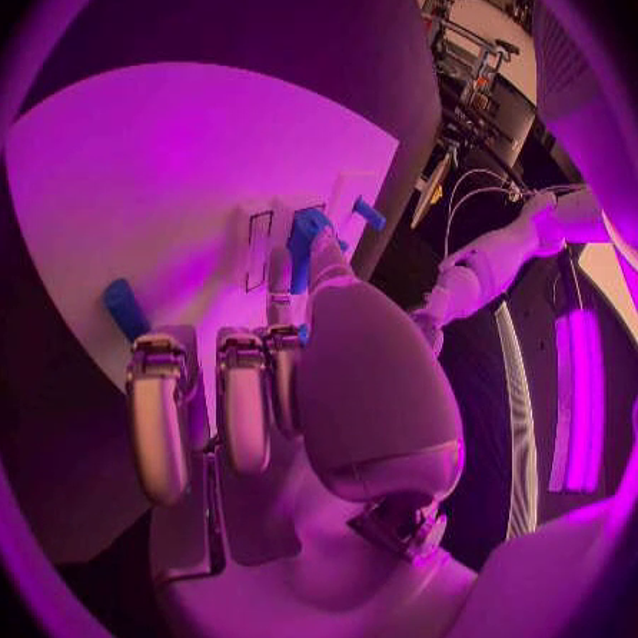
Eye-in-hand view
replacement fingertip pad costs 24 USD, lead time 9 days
Would you say the point @ (305, 242) or the surface at (175, 170) is farther from the camera? Reply in plain English.
The point @ (305, 242) is farther.
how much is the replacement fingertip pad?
The replacement fingertip pad costs 24 USD.
depth of the surface at (185, 133)
Reply in plain English.
Its depth is about 2.2 inches.
Please report the distance between the lens and the surface at (281, 218). Reply in plain English.
Depth: 4.9 inches.
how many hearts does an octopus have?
three hearts
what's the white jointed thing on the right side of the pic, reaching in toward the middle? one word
Arm
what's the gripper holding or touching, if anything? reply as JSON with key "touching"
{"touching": "blue piece"}
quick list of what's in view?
robot fingers, blue pegs, pale board, robot arm, cables
I need to know: is the surface at (160, 168) nearer the camera than the surface at (222, 298) is? Yes or no?
Yes.
